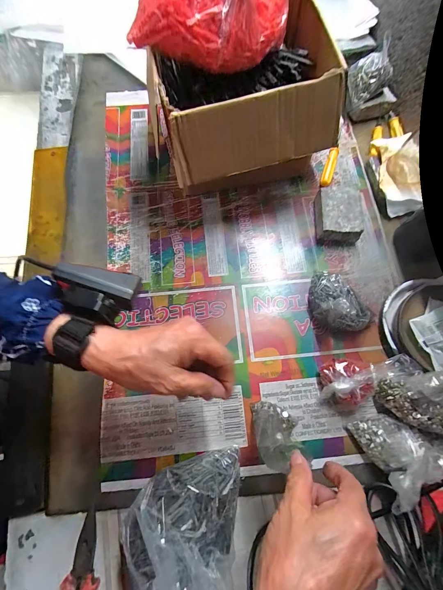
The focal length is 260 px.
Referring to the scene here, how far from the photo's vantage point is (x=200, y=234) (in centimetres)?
40.7

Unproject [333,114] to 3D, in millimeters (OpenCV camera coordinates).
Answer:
(130, -209, 307)

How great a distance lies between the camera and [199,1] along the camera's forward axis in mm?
263

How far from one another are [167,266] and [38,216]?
223mm

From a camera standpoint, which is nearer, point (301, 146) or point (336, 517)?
point (336, 517)

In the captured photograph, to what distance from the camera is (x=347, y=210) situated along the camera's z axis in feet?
1.255

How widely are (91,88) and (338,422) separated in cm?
68.5

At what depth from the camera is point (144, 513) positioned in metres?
0.256

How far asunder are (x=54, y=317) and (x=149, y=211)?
0.253 meters

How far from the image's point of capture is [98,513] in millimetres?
304

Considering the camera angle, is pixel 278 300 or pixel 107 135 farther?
pixel 107 135

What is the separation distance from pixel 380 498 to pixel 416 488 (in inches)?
2.45

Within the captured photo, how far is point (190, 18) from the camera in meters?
0.270

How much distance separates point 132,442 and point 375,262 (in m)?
0.411

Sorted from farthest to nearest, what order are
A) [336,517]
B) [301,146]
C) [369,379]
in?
[301,146], [369,379], [336,517]

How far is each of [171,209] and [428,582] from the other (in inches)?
21.21

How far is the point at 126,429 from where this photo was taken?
324 millimetres

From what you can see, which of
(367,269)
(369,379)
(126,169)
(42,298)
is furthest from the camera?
(126,169)

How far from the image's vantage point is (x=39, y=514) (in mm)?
304

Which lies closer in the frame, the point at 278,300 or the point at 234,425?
the point at 234,425

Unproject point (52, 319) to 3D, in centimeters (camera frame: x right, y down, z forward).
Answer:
(-13.5, 1.9, 21.1)

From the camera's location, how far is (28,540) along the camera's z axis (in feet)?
0.975

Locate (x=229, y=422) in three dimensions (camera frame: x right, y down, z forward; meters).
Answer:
(0.009, 0.158, 0.329)
